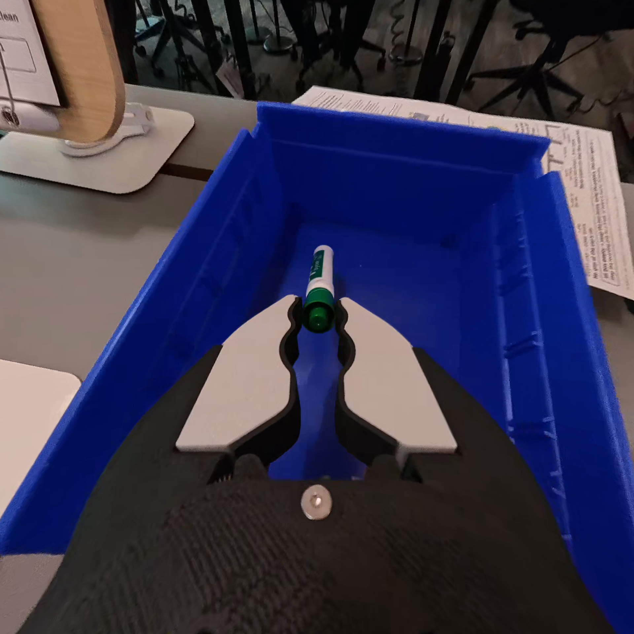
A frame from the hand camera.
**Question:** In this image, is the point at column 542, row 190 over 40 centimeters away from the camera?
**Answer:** No

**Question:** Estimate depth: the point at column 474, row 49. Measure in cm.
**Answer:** 126.0

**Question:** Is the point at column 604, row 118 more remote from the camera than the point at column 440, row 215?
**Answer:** Yes

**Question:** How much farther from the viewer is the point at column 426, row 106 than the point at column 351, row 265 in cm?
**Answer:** 12.7

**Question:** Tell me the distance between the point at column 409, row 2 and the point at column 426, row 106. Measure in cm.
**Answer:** 309.2

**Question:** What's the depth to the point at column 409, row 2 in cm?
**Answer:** 226.6

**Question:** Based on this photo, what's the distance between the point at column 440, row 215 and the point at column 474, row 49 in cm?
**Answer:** 167.5

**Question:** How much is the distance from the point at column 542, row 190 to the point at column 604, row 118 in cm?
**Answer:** 238.8

